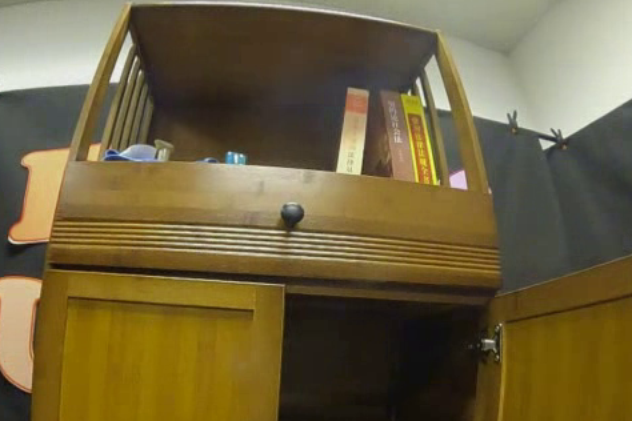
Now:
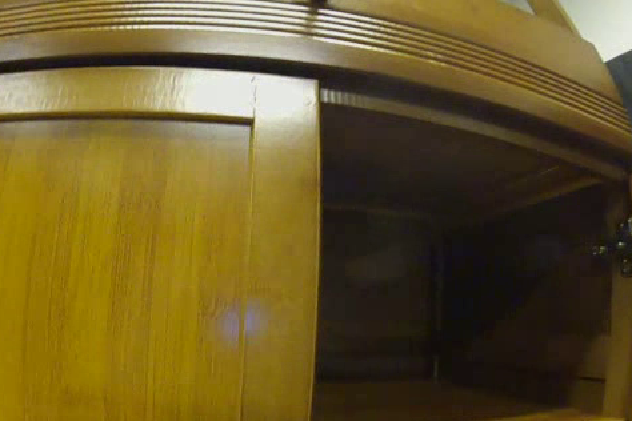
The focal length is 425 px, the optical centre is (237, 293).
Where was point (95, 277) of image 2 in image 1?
[187, 379]
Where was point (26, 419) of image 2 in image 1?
out of view
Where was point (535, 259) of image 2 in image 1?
[446, 345]
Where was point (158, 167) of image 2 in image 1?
[212, 331]
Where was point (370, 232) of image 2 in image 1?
[348, 318]
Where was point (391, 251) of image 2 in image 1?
[364, 331]
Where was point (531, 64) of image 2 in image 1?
[422, 241]
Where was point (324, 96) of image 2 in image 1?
[290, 291]
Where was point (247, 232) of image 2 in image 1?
[251, 360]
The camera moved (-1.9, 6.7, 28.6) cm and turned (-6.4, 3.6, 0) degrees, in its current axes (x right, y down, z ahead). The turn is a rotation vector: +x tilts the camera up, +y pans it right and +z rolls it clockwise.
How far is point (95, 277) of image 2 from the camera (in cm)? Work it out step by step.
In image 1: (187, 379)
Lens distortion: too large to triangulate
Depth ~ 19.7 cm
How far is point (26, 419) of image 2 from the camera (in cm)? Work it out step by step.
In image 1: out of view, so can't triangulate
Depth ~ 19.0 cm
